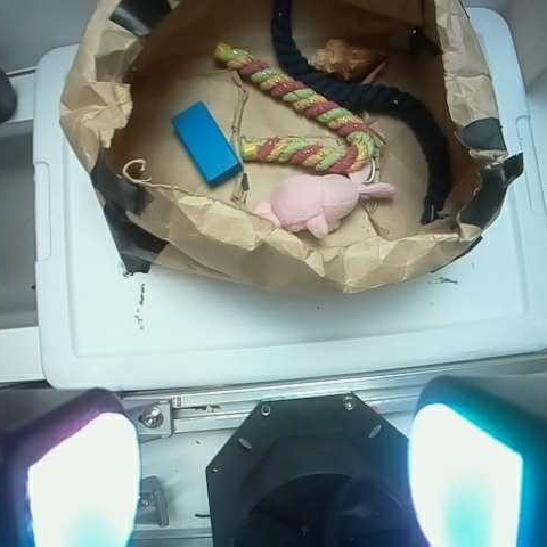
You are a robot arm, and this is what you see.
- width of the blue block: 0.031 m
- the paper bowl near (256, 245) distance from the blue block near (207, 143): 0.136 m
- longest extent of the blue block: 0.067 m
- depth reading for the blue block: 0.288 m
